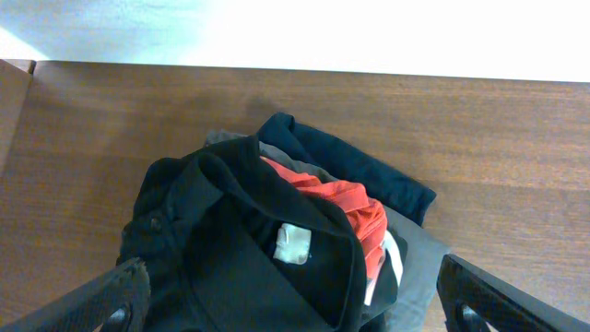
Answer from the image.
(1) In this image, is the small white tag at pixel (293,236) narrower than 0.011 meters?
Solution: No
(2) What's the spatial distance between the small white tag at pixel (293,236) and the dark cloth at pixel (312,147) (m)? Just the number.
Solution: 0.178
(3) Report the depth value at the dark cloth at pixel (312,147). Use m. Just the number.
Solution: 0.391
